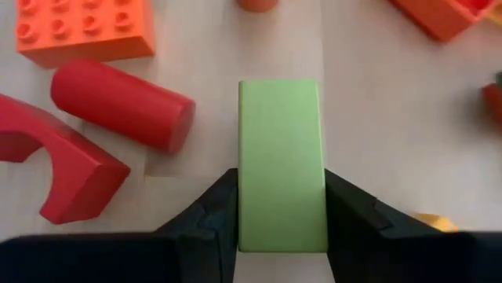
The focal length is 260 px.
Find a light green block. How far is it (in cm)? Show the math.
Position in the image: (283, 226)
Endpoints: (280, 80), (283, 251)
Size in the image = sqrt((283 - 280)^2 + (251 - 80)^2) = 171 px
True size ≈ 6.0 cm
Depth = focal length * true size / size in the image = 260 * 6.0 / 171 = 9.1 cm
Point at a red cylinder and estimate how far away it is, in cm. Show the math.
Position in the image: (145, 112)
Endpoints: (111, 130), (131, 76)
Size in the image = sqrt((131 - 111)^2 + (130 - 76)^2) = 58 px
True size ≈ 2.6 cm
Depth = focal length * true size / size in the image = 260 * 2.6 / 58 = 11.7 cm
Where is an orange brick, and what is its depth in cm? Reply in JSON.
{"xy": [68, 30], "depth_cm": 12.6}
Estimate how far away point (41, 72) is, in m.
0.144
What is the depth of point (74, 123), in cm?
13.7
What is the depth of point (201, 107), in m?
0.140
